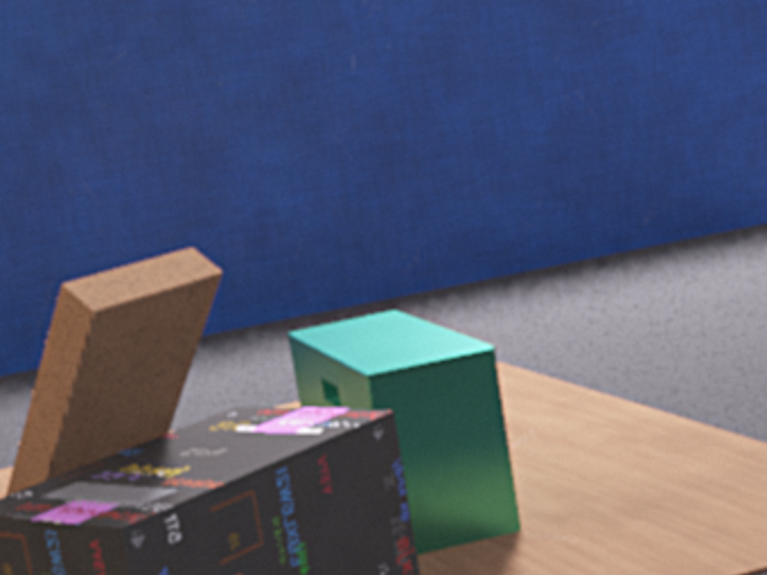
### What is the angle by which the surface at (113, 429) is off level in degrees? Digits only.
54

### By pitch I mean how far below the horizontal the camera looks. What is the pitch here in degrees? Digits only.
8

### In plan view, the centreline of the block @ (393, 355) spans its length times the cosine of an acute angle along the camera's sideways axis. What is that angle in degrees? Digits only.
73

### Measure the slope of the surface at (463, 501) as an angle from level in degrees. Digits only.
90

